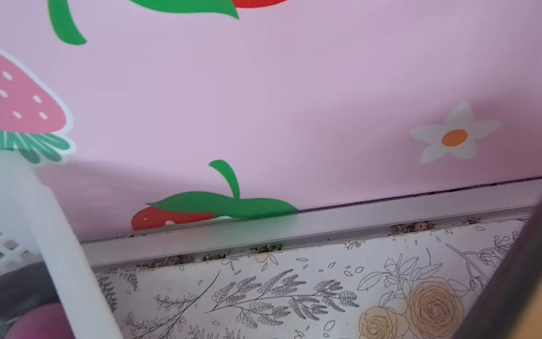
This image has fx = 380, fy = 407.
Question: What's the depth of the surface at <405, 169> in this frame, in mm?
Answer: Close to 289 millimetres.

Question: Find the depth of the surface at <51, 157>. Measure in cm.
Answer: Looks like 29.4 centimetres.

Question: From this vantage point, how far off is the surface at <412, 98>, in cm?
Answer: Around 22.8 centimetres.

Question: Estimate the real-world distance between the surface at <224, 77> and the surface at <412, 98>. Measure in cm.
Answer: Somewhere around 11.4 centimetres.

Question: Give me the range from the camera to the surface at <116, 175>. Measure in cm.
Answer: The surface at <116, 175> sits about 30.8 centimetres away.

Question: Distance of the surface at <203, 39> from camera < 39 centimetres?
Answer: Yes

